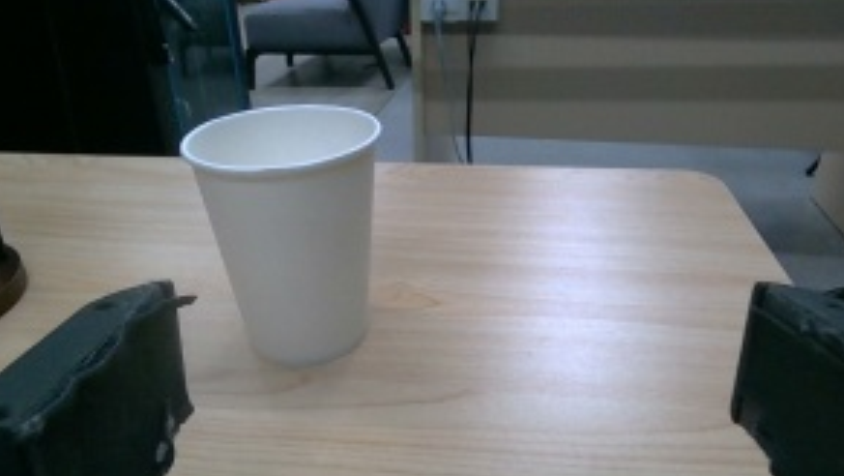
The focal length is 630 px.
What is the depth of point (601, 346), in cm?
26.8
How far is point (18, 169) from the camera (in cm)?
48.2
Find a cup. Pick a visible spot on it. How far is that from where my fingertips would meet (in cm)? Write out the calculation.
Where the fingertips would meet: at (457, 312), depth ≈ 11.2 cm
Cup: at (288, 230), depth ≈ 22.5 cm
Ahead = object depth - fingertip depth = 22.5 - 11.2 = 11.3 cm
Right of the fingertips ≈ -5.1 cm
Down from the fingertips ≈ -2.2 cm
Total distance = √(ahead² + right² + down²) = √(11.3² + (-5.1)² + (-2.2)²) = 12.6 cm
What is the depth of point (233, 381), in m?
0.255
